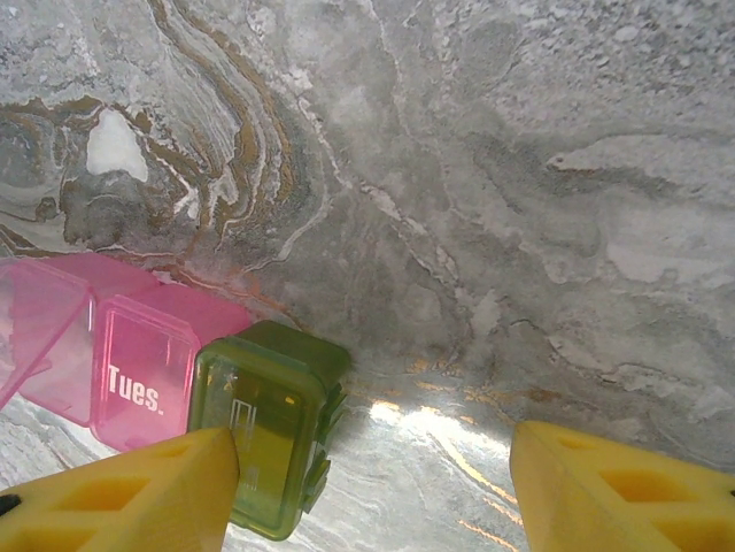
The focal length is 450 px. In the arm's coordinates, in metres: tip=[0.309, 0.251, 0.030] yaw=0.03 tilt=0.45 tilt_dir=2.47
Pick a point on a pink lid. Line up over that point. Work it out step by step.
Pink lid: pixel (152, 332)
Where the gripper would land: (395, 414)
Error right in the picture ≈ -0.048 m
Error up in the picture ≈ 0.023 m
Picture right, in the arm's axes = (cos(yaw), sin(yaw)) = (cos(0.03), sin(0.03)) = (1.000, 0.030)
Picture up, in the arm's axes = (-sin(yaw), cos(yaw)) = (-0.030, 1.000)
Move = error right × picture right + error up × picture up = -0.048 × (1.000, 0.030) + 0.023 × (-0.030, 1.000) = (-0.049, 0.022) m
Goal = tip + move = (0.309, 0.251) + (-0.049, 0.022) = (0.260, 0.273) m
Distance to move = √((-0.049)² + 0.022²) = 0.054 m
Lined up to begin with (within 0.02 m)? 0.054 ≥ 0.02, so no
